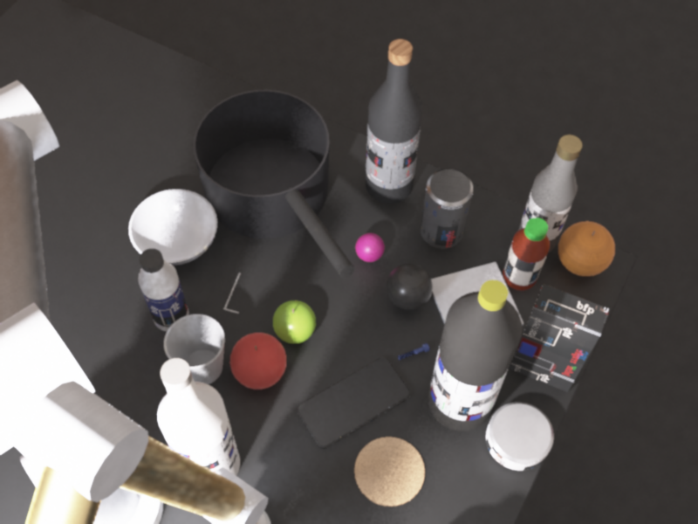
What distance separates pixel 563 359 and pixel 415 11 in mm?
1991

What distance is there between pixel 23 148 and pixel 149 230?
0.397m

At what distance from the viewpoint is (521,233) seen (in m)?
1.232

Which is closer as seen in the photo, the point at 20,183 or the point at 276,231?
the point at 20,183

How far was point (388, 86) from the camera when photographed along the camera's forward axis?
1.198m

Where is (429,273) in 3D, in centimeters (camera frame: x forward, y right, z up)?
(132.4, 12.1, -1.8)

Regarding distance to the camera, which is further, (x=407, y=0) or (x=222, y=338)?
(x=407, y=0)

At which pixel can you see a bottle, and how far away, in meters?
(527, 255), 1.231 meters

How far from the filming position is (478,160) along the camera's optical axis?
2600mm

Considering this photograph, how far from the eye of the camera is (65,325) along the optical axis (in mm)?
1274

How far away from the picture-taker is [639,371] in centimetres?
226.0

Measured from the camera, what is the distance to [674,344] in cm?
230.0

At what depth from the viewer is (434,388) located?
1152mm

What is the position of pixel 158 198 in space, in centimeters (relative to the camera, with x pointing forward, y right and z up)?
(134.9, -29.1, 9.6)

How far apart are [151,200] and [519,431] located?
63.8 centimetres

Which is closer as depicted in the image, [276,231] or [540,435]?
[540,435]

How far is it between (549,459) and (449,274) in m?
1.000

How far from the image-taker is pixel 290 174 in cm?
141.1
